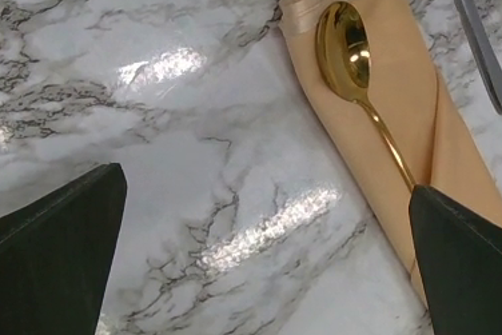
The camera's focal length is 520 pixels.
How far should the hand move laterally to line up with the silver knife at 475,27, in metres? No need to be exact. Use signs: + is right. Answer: +0.10
